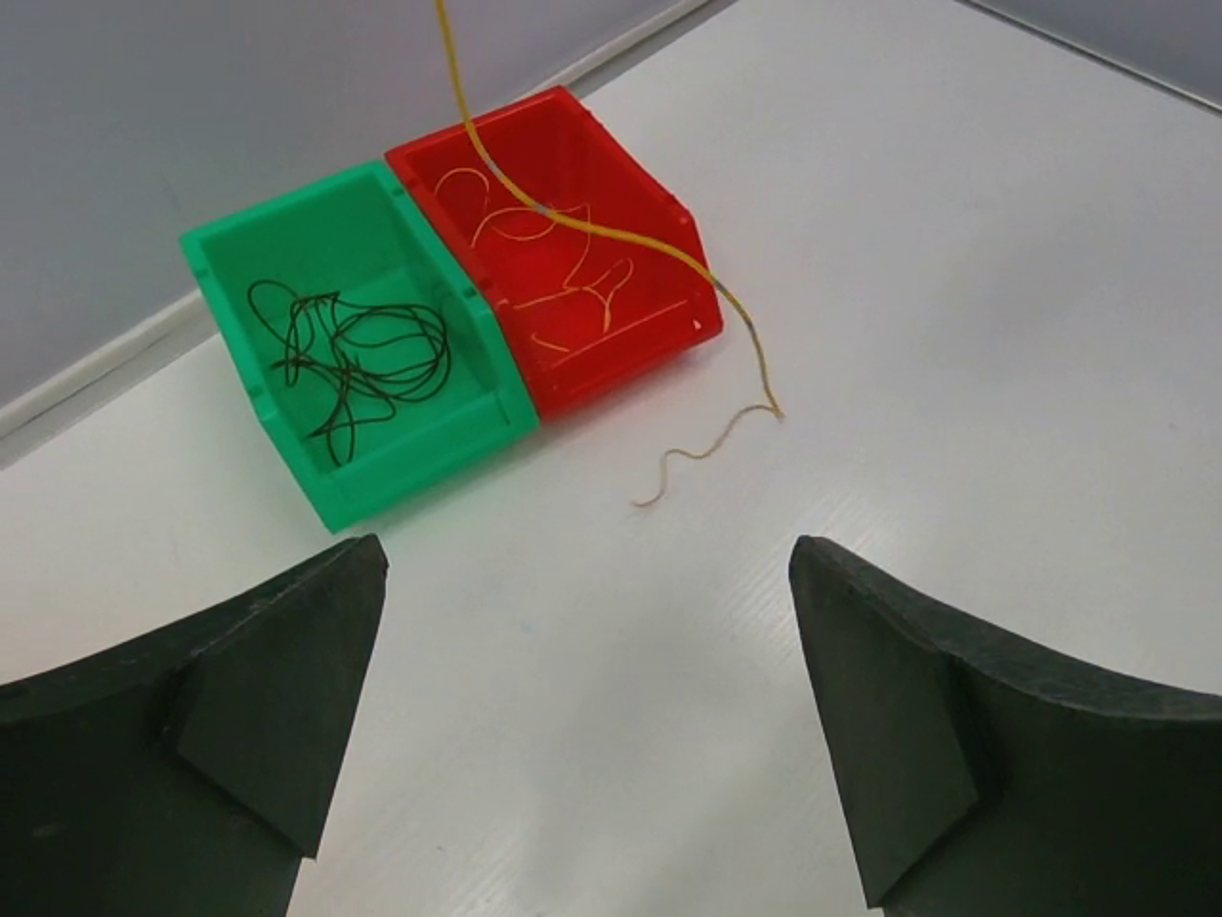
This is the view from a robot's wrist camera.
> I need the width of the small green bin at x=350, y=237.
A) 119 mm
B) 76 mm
A) 119 mm
